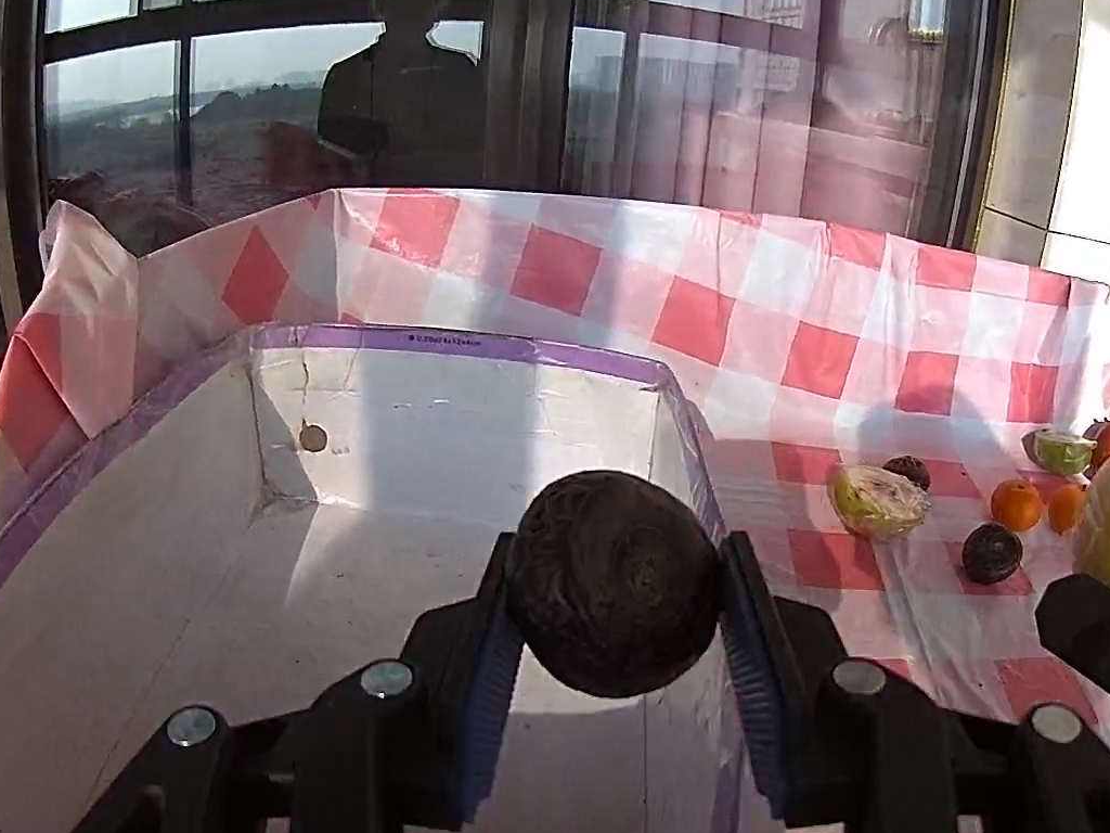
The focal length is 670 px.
Keeping the small orange fruit located at x=1018, y=505 where it is, which way must the dark round fruit located at x=615, y=568 be moved to reach it, right or left?
[A] left [B] right
B
If the gripper fingers can only open to 20 mm, is the dark round fruit located at x=615, y=568 too wide to fit between them?
[A] Yes [B] No
A
Is the small orange fruit located at x=1018, y=505 farther from or closer to the camera than the dark round fruit located at x=615, y=568? State which.
[A] farther [B] closer
A
